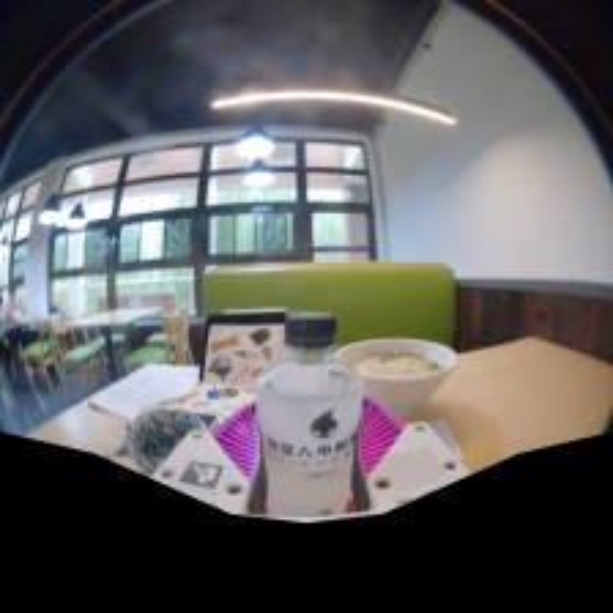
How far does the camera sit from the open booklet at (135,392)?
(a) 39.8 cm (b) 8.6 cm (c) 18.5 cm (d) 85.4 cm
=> a
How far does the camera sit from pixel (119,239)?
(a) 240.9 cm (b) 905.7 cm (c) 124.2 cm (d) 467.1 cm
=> a
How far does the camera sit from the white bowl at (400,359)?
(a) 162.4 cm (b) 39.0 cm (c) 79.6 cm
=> b
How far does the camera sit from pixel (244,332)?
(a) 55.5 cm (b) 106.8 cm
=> a
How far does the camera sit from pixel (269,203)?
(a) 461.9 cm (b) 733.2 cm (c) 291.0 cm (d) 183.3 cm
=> c
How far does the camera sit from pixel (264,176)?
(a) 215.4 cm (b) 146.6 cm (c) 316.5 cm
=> a
